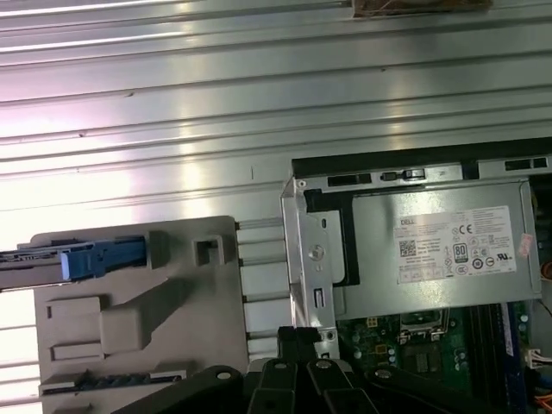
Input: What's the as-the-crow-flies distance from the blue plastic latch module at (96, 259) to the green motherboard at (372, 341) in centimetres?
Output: 27.5 cm
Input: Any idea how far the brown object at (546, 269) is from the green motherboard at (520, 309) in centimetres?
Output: 5.0 cm
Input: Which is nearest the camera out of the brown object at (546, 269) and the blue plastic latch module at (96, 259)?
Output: the blue plastic latch module
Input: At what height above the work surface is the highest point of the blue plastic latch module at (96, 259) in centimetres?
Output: 16.3 cm
